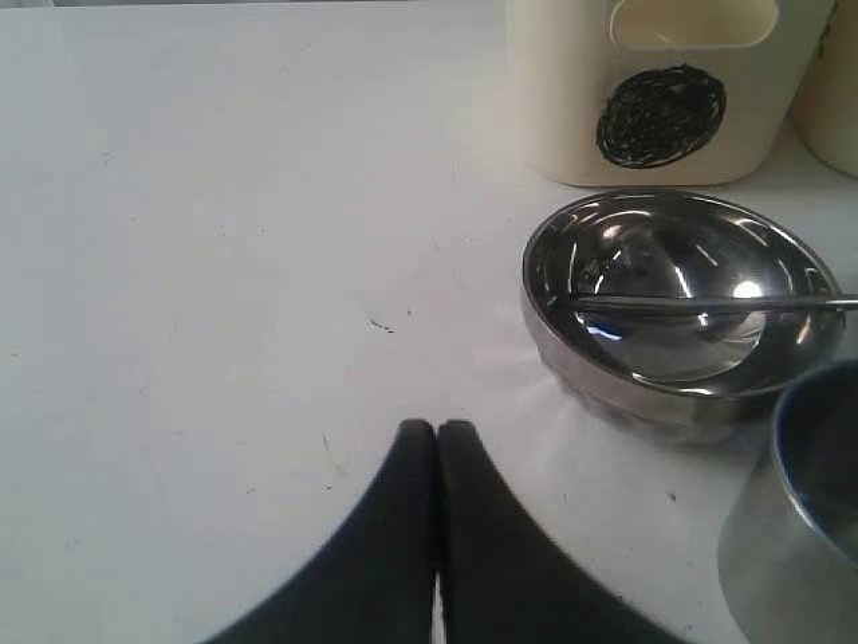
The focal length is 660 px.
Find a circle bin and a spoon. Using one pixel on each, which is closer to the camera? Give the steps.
Circle bin: at (656, 94), depth ≈ 34.4 cm
Spoon: at (709, 305), depth ≈ 25.7 cm
Comparison: 25.7 < 34.4
Closer to the camera: spoon
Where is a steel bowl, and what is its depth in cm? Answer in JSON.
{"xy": [670, 352], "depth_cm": 26.5}
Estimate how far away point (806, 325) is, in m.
0.24
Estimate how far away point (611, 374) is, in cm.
22.1
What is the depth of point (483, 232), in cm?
37.5
